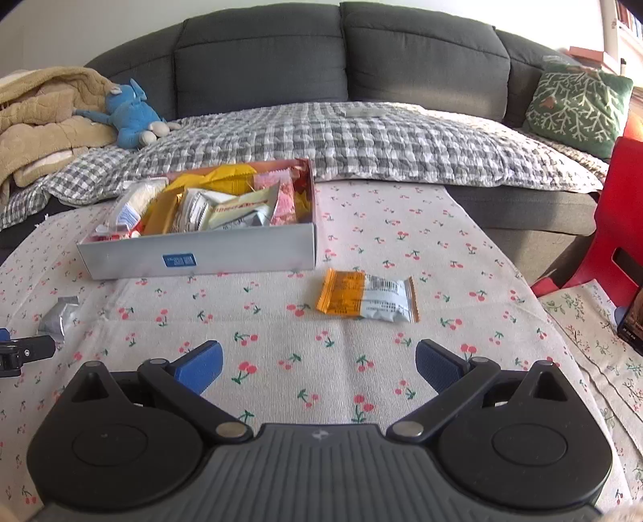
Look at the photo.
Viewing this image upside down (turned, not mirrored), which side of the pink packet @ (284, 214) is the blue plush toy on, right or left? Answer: Right.
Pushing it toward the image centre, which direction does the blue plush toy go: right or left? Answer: Right.
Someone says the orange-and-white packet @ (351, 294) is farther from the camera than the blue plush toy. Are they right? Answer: No.
